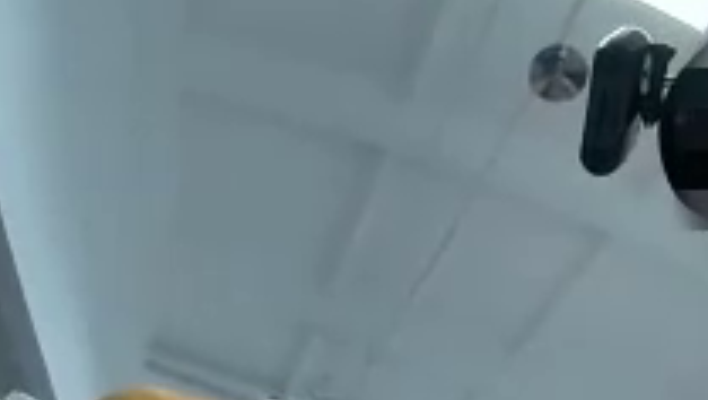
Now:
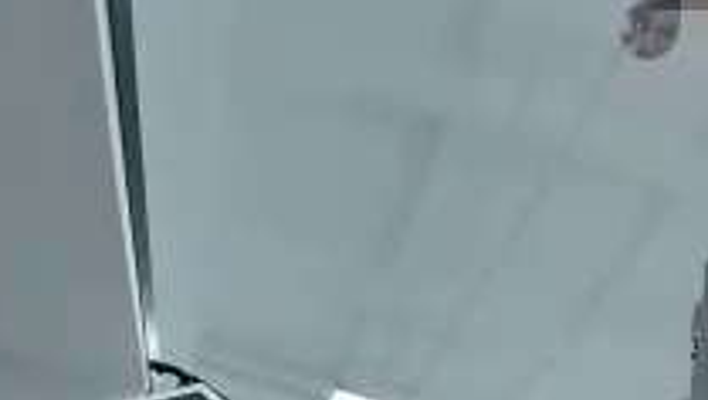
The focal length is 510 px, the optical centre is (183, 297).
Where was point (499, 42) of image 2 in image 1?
[432, 76]
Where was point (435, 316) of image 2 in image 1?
[369, 335]
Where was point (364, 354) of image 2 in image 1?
[301, 367]
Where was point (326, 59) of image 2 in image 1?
[266, 84]
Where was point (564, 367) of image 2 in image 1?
[495, 392]
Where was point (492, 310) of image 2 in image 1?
[425, 332]
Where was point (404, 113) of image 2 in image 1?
[339, 140]
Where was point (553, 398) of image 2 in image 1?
out of view
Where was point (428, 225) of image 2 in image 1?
[362, 247]
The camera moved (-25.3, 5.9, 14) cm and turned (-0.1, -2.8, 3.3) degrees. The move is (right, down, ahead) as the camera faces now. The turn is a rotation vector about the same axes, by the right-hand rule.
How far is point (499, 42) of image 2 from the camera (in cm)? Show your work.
Same point in image 1: (432, 76)
Lens distortion: too large to triangulate
Depth by eye ≈ 217.2 cm
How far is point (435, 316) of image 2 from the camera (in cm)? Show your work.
Same point in image 1: (369, 335)
Lens distortion: too large to triangulate
Depth by eye ≈ 364.8 cm
